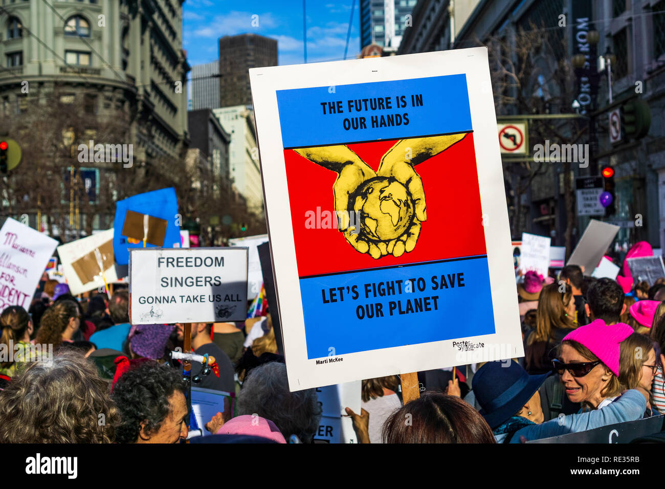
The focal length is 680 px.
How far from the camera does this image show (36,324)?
8.59 m

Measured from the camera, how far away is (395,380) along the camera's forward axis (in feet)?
13.9

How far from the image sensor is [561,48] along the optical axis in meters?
25.7

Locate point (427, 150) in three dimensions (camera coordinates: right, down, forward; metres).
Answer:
(0.37, -0.37, 2.64)

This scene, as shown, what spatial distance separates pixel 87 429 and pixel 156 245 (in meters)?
5.06

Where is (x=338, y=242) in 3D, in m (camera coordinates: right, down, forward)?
(0.02, -0.01, 2.52)

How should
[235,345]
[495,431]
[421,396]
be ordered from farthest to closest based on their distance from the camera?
[235,345] > [495,431] > [421,396]

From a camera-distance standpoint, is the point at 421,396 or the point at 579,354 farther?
the point at 579,354

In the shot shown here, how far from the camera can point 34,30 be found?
191ft

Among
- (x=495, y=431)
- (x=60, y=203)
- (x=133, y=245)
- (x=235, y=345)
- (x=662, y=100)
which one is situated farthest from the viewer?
(x=60, y=203)

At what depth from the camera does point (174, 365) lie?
4.96 metres

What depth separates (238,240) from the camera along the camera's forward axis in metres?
12.1

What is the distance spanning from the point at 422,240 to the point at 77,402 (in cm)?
138

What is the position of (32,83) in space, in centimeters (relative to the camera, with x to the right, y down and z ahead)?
(-2410, -1292, 5447)

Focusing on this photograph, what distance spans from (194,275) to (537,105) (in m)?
22.9

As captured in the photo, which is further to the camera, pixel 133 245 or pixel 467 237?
pixel 133 245

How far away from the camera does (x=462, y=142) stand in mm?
2674

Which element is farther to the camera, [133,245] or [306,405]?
[133,245]

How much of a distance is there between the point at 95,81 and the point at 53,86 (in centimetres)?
960

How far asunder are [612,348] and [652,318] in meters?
2.09

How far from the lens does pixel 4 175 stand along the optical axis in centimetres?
3191

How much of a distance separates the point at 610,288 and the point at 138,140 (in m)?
61.9

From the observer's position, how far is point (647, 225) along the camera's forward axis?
68.6 feet
